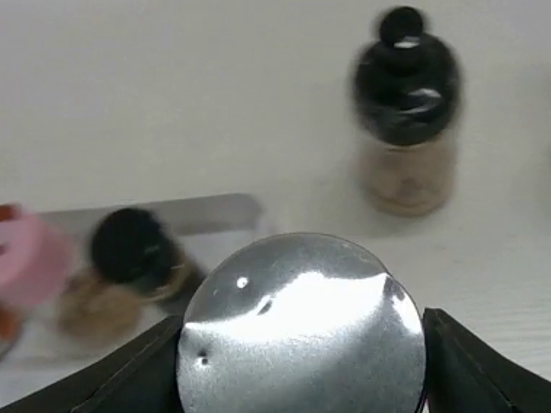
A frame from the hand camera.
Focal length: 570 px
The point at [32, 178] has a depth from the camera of 46.5 centimeters.
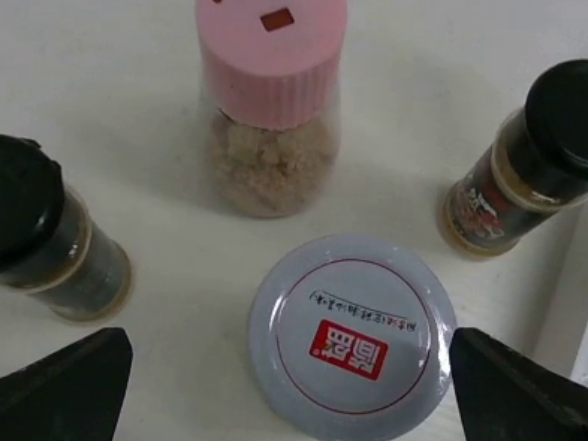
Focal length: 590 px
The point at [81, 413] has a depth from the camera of 11.8 centimeters.
